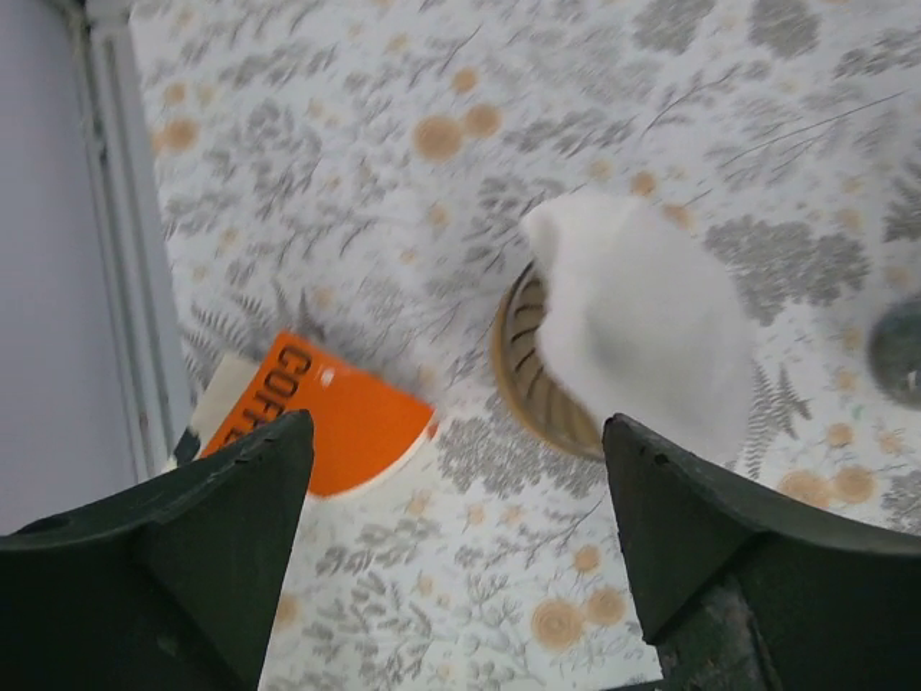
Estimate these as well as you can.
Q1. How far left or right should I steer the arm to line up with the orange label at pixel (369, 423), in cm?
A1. The arm's lateral step to align the jaws with the orange label at pixel (369, 423) is 6.5 centimeters left.

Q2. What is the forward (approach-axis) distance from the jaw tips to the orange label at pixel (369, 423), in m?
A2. Along where the gripper points, the separation between its tips and the orange label at pixel (369, 423) is 0.136 meters.

